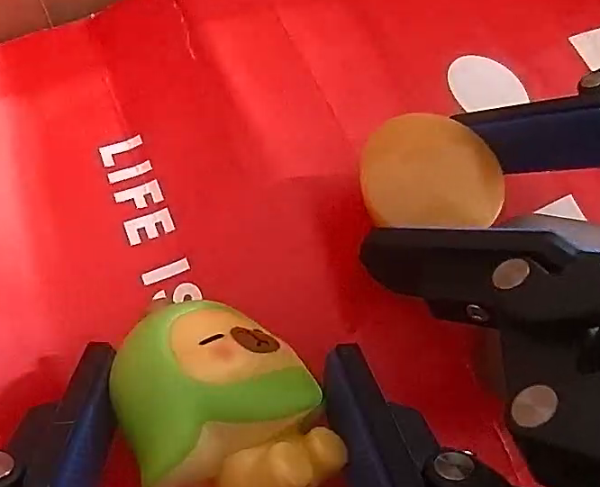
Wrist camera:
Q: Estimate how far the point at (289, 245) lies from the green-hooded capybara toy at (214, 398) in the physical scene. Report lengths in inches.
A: Estimated: 2.3in.
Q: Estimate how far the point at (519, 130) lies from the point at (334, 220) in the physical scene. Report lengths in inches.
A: Estimated: 2.1in.
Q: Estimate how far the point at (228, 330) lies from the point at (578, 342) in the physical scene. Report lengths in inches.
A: Estimated: 2.4in.
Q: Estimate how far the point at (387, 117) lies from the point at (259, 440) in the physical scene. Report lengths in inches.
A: Estimated: 4.1in.
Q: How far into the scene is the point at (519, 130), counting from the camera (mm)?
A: Maybe 130mm.
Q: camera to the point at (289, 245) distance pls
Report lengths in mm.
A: Estimated at 142mm.
